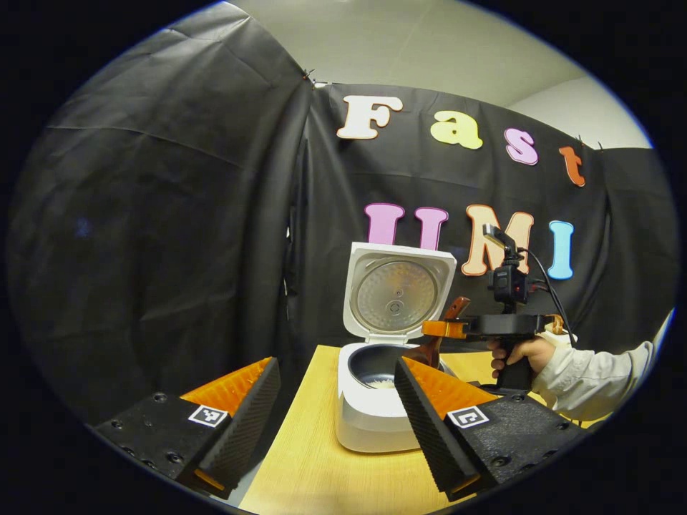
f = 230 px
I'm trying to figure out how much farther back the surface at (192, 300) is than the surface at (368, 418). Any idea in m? 0.180 meters
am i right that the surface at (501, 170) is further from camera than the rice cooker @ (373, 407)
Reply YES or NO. YES
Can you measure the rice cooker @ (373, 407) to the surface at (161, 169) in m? 0.555 meters
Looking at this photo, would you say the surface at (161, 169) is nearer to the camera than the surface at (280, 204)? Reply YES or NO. YES
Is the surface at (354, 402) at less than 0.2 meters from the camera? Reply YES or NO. NO
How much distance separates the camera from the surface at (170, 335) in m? 0.344 meters
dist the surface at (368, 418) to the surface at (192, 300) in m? 0.429 meters
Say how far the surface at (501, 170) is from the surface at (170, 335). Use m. 1.218 meters
